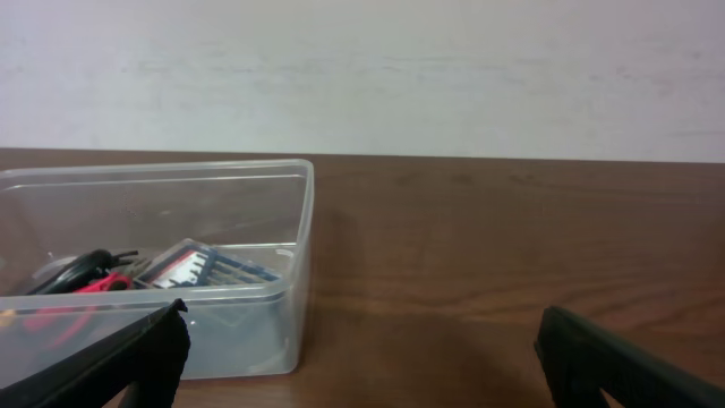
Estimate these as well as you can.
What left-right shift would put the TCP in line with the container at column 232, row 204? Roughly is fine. 135 millimeters left.
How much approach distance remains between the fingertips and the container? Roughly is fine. 279 millimeters.
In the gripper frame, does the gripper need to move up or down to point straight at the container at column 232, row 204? Down.
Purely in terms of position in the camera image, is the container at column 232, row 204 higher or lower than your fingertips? Higher.
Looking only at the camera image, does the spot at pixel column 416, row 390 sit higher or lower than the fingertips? Lower.
